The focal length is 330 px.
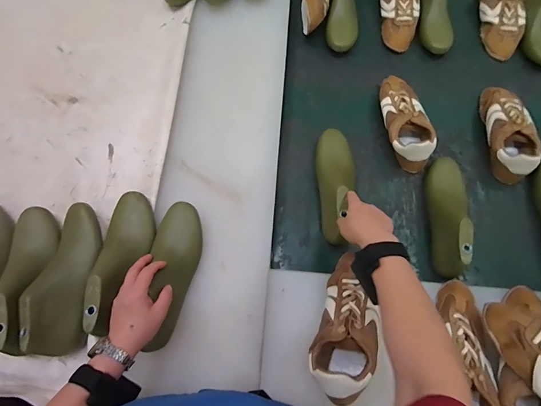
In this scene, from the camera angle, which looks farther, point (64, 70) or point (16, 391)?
point (64, 70)

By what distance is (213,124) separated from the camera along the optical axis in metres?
0.695

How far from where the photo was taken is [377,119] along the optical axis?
764 mm

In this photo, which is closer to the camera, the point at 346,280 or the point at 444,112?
the point at 346,280

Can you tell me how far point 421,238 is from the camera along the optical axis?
65.4 cm

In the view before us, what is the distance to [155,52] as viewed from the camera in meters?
0.773

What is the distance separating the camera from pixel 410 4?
831 millimetres

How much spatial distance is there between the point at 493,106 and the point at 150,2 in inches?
33.46

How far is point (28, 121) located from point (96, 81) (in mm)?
172

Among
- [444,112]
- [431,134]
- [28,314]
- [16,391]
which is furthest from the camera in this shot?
[444,112]

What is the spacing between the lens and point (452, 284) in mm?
559

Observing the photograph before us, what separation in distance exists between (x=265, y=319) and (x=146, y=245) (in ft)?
0.802

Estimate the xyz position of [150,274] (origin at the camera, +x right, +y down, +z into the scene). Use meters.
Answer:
(-0.179, 0.106, 0.490)

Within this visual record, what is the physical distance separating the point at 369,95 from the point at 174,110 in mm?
453

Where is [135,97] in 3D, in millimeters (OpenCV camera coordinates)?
(-298, -233, 730)

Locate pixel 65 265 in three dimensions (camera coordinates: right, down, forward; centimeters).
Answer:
(-33.2, 10.1, 53.5)

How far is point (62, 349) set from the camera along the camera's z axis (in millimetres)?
517

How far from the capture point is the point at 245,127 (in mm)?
711

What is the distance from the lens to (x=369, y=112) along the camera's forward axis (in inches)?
30.42

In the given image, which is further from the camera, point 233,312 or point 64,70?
point 64,70

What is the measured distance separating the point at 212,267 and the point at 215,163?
21.4 centimetres

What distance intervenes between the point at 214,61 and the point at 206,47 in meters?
0.044

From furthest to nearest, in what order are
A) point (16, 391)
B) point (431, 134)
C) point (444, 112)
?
point (444, 112) → point (431, 134) → point (16, 391)
